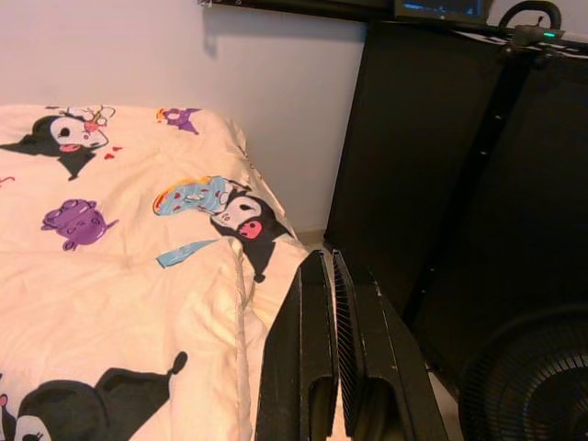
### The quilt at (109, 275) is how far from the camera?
0.450 metres

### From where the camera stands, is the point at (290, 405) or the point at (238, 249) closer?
The point at (290, 405)

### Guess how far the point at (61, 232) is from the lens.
0.556 metres

